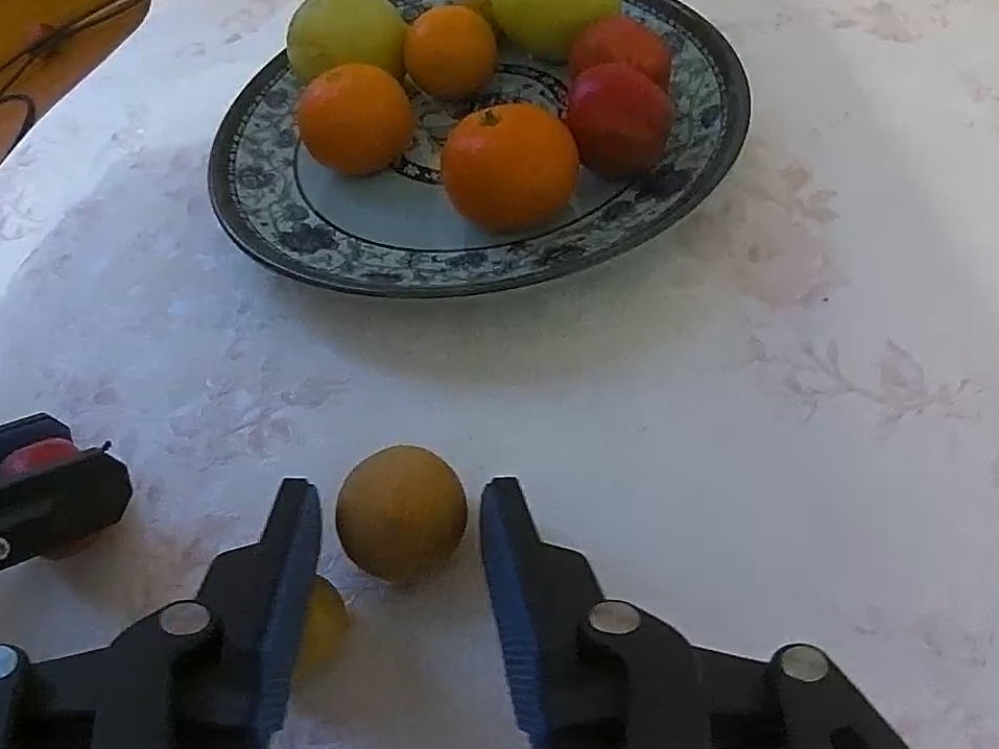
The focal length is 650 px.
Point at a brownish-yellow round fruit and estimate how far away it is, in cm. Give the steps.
Pixel: (399, 514)
Edge pixels: (342, 543), (460, 484)
Size in pixels = √((460 - 342)² + (543 - 484)²) = 132 px
Actual size ≈ 2.5 cm
Distance = focal length · actual size / size in pixels = 650 · 2.5 / 132 = 12.3 cm
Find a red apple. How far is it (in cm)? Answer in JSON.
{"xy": [619, 119], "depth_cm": 15.1}
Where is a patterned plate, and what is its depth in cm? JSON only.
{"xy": [370, 237], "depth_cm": 18.0}
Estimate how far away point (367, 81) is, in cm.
18.0
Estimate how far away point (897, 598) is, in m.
0.094
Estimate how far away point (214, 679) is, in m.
0.069
